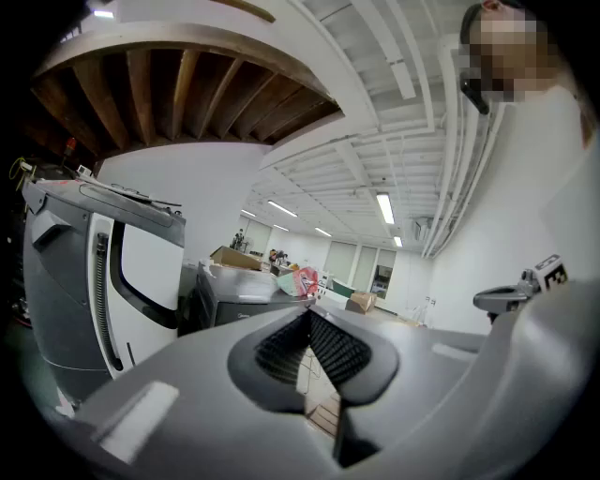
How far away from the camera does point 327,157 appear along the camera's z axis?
2011mm

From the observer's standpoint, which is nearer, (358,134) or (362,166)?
(358,134)

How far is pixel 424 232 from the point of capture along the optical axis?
2.698 metres

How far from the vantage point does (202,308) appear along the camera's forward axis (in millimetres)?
519

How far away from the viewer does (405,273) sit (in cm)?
450.7

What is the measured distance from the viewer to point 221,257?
1.188m

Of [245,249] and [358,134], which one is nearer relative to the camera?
[358,134]

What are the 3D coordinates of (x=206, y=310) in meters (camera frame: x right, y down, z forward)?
(-0.399, 0.304, 0.475)

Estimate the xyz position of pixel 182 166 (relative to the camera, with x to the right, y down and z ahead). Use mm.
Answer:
(-1307, -766, 1146)

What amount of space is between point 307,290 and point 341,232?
4.903 meters

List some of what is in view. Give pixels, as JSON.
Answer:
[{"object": "white door", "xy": [144, 272]}]

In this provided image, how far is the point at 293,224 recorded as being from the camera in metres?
6.042

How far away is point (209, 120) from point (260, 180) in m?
2.424

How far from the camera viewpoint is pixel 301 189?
3.322 metres

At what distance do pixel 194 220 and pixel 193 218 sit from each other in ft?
0.079

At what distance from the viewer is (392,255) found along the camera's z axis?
4.991 meters

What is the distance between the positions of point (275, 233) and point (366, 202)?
14.442 feet
